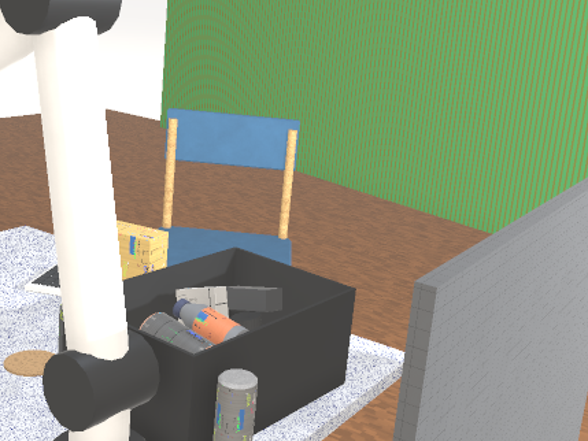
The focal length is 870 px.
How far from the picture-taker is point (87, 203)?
41.23 inches

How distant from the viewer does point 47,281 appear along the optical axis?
1.727 meters

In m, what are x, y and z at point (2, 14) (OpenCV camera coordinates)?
(-0.354, -0.250, 1.045)

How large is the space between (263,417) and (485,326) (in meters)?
0.532

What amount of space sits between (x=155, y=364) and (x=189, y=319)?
0.186m

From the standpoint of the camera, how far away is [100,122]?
3.456ft

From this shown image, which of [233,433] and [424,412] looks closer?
[424,412]

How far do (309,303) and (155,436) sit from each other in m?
0.385

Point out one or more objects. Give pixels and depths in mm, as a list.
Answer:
- can (235,422): 1149 mm
- box (254,299): 1414 mm
- coaster (28,362): 1421 mm

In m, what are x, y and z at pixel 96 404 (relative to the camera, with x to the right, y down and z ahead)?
(-0.236, 0.221, 1.050)

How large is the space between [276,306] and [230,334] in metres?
0.177

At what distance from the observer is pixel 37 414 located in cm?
127.8

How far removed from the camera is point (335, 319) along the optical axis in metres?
1.387

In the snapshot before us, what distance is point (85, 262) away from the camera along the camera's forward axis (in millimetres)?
1056

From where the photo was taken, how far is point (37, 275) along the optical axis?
1.796 m

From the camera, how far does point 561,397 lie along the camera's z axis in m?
1.263

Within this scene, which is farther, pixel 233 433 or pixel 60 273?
pixel 233 433
